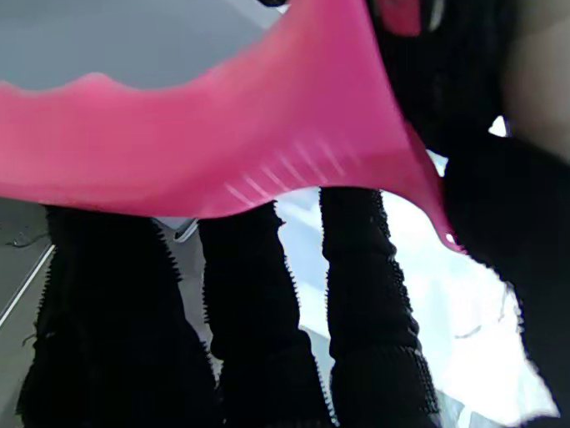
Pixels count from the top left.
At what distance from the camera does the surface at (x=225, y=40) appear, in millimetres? 353
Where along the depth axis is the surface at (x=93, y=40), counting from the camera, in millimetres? 364
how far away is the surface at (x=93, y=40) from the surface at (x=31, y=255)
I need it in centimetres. 22.5
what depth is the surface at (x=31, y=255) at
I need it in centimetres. 46.1
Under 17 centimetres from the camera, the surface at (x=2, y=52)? No
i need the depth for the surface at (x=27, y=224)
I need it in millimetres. 472
